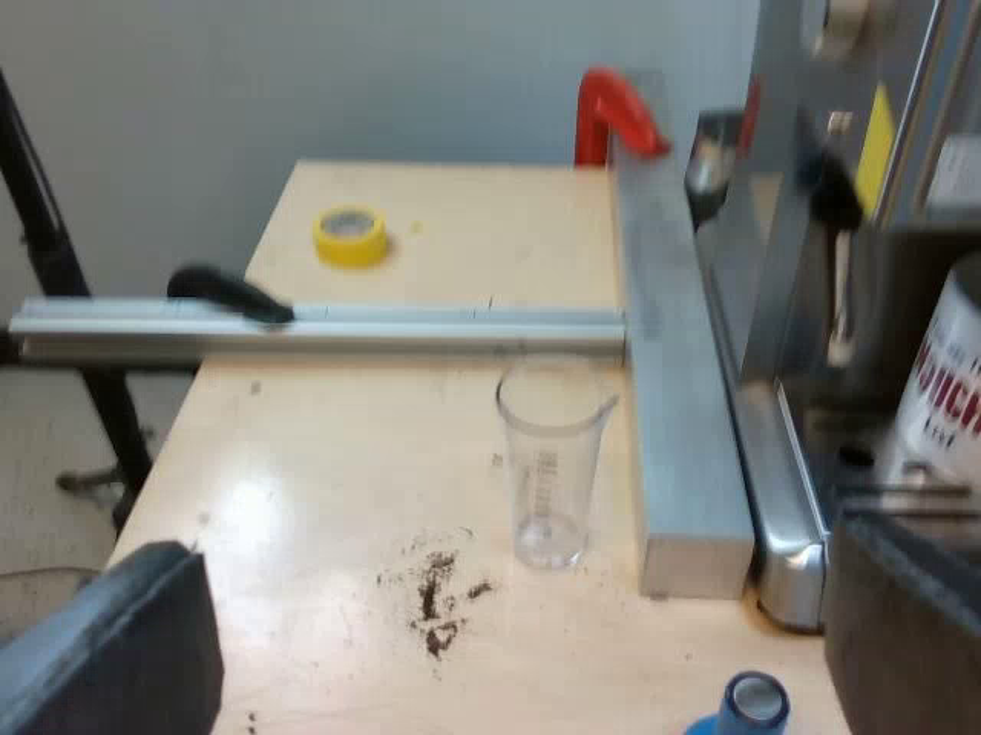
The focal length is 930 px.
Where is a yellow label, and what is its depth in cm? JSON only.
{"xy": [869, 176], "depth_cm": 33.5}
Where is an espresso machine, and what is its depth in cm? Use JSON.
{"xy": [833, 244], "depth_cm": 46.0}
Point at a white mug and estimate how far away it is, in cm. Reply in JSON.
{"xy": [938, 420], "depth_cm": 45.2}
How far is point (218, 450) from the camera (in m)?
0.569
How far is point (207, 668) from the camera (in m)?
0.116
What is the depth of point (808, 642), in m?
0.460
